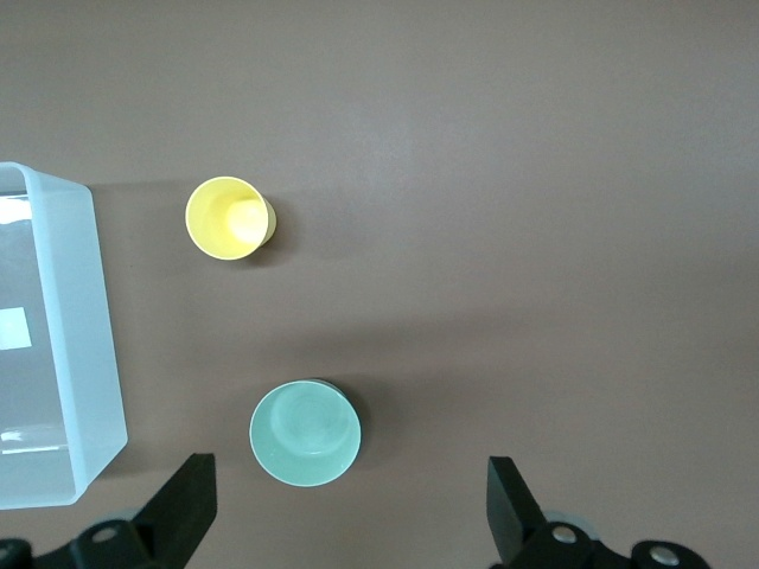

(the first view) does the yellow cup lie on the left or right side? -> Left
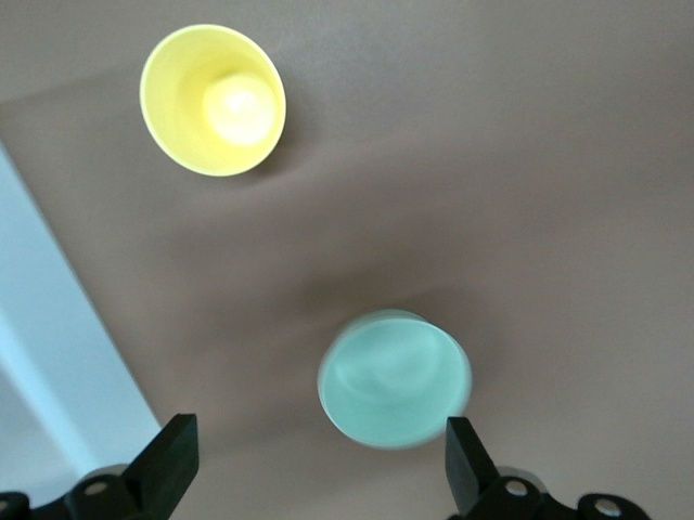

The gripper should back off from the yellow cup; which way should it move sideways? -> Right
